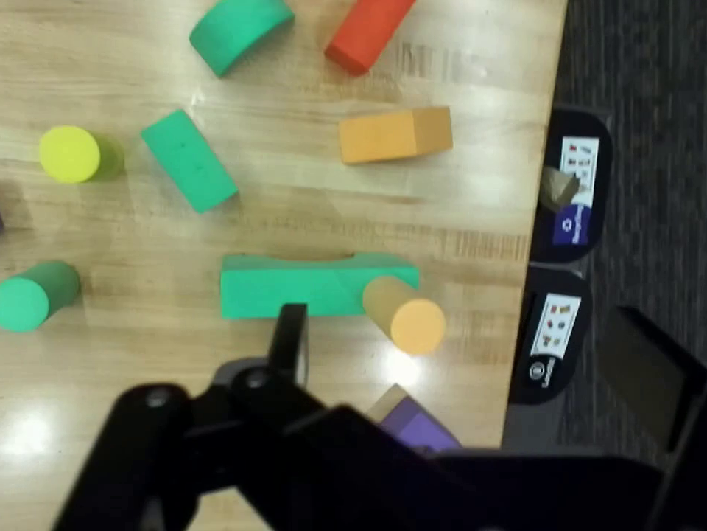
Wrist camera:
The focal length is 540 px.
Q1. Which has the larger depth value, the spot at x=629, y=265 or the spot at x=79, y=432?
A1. It would be the spot at x=629, y=265.

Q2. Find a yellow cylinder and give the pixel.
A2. x=69, y=154

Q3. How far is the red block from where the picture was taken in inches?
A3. 16.4 inches from the camera.

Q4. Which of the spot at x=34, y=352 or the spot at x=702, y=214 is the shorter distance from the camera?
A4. The spot at x=34, y=352, by the look of it.

